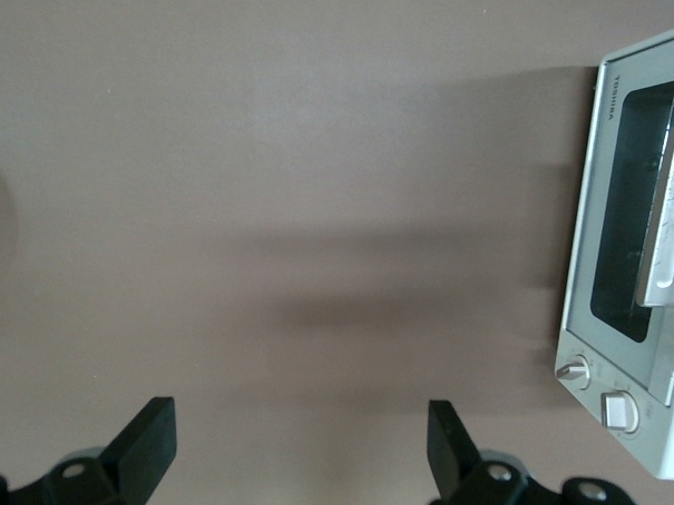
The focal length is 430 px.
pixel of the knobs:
(574, 372)
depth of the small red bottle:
Not in view.
